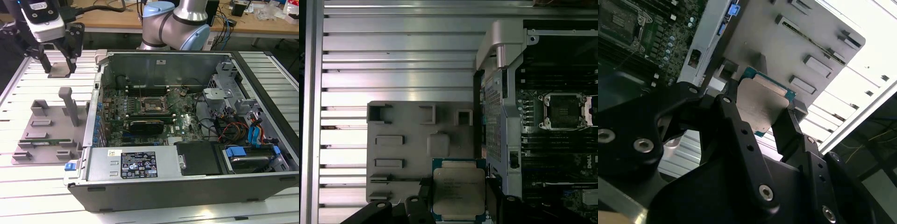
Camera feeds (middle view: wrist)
Compared with the spot at (495, 67), the motherboard socket located at (563, 111) is farther from the lens by 4.8 inches.
The direct distance between the motherboard socket located at (563, 111) and the spot at (479, 127) works out to 6.7 inches.
The grey fixture tray located at (406, 154) and the spot at (358, 192) are 5.0 inches apart.
